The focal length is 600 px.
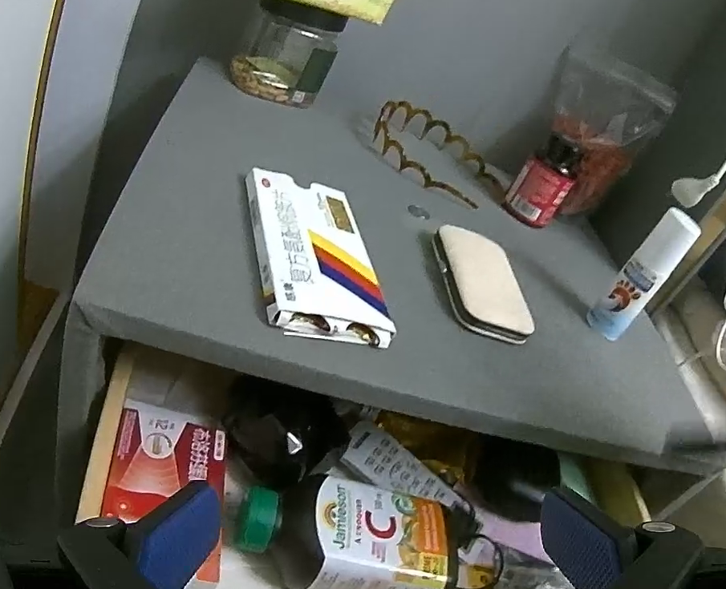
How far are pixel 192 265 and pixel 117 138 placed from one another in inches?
18.15

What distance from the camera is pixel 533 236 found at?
60.2 centimetres

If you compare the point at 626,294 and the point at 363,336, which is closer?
the point at 363,336

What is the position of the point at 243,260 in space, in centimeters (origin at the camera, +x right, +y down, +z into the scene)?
(-7.1, -2.1, 36.2)

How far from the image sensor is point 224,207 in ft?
1.296

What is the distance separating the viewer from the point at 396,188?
53.6 cm

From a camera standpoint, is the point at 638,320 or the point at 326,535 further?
the point at 638,320

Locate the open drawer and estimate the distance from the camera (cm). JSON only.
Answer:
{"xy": [106, 416], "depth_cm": 33.6}

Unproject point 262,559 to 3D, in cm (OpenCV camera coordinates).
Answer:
(-6.4, 16.4, 35.6)

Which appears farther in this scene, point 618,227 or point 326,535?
point 618,227

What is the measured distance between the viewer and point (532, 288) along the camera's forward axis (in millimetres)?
510

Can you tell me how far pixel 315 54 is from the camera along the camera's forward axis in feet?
1.858

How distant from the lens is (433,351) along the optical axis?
37.8cm

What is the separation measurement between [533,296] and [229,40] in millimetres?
435

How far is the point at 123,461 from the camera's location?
13.86 inches

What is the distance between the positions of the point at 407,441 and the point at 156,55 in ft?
1.691

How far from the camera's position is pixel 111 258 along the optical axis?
314 millimetres

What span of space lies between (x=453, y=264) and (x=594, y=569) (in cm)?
35.4
